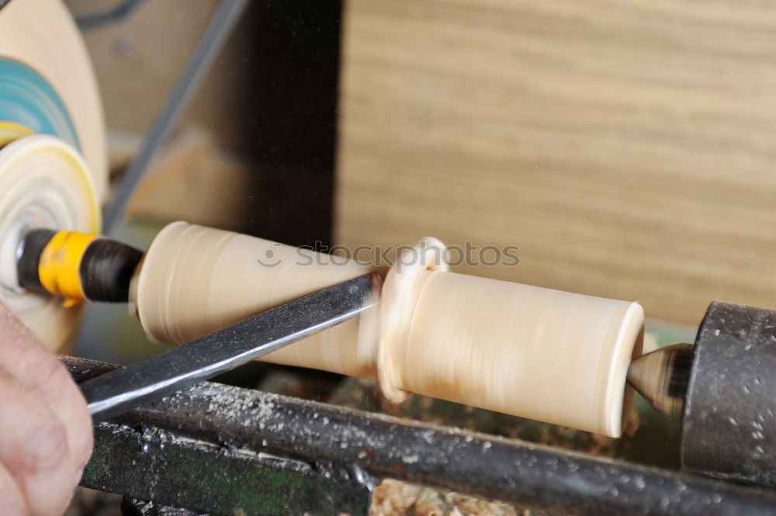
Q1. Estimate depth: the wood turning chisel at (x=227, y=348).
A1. roughly 37.4cm

